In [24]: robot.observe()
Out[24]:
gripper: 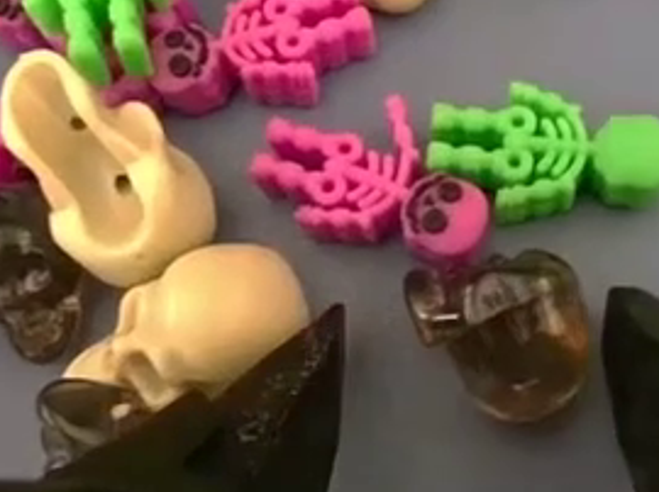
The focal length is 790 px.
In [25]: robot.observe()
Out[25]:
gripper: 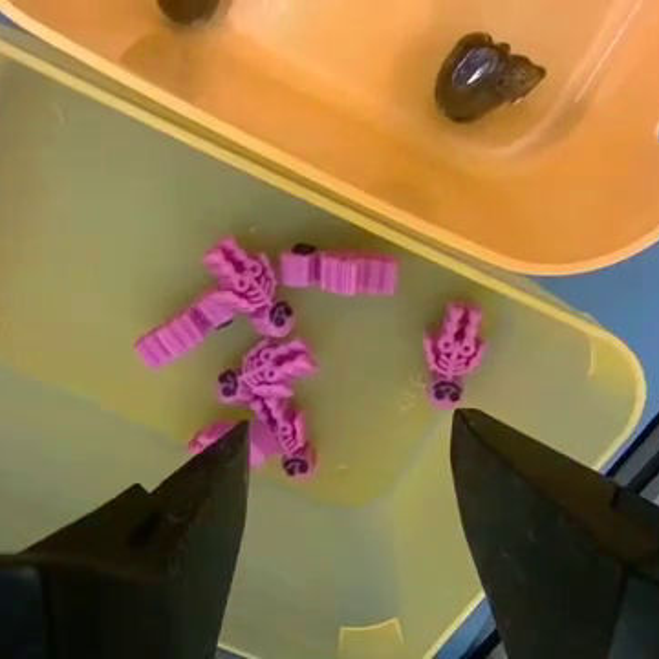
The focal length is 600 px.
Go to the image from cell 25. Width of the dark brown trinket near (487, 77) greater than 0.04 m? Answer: no
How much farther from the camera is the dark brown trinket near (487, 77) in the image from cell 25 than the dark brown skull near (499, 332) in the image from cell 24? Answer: 0.045 m
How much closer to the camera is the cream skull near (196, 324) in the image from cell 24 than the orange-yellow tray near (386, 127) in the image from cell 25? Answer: 0.064 m
